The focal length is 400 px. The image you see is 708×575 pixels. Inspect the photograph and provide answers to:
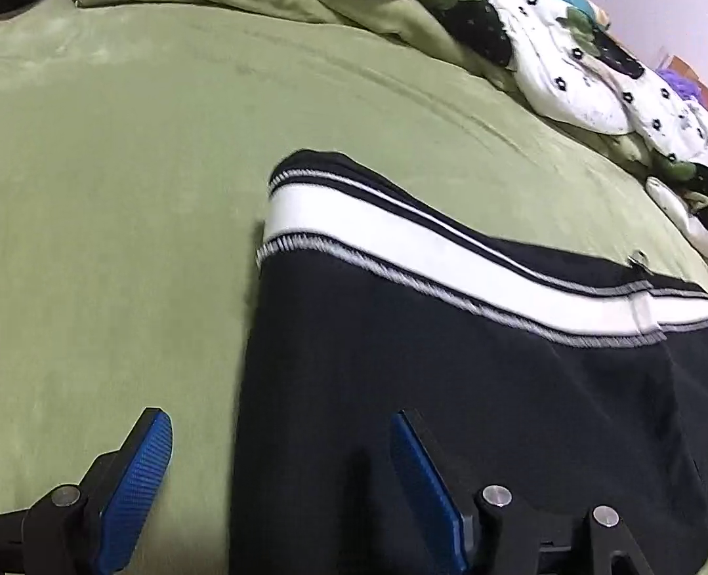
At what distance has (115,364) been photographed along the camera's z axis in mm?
148

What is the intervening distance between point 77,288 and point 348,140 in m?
0.239

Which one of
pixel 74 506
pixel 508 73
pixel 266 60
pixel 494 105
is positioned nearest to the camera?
pixel 74 506

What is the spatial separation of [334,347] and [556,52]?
2.441 ft

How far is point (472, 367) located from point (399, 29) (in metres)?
0.613

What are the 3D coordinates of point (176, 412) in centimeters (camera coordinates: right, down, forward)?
(-7.1, 5.0, 14.6)

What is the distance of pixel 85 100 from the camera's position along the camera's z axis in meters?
0.262

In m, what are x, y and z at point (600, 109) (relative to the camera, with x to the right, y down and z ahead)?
(0.472, -0.330, 0.598)

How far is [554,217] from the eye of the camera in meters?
0.374

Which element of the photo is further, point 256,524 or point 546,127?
point 546,127

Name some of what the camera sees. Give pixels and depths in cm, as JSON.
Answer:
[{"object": "green blanket", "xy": [24, 249], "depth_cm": 16.3}, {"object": "white patterned quilt", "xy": [582, 52], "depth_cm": 58.4}]

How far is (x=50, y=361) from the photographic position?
5.36 inches

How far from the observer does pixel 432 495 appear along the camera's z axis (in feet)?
0.259

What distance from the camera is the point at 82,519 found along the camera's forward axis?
57mm

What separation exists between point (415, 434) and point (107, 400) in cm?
12.2

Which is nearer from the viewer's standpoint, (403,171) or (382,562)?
(382,562)

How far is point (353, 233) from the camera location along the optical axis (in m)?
0.181

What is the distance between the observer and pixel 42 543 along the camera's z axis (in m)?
0.046
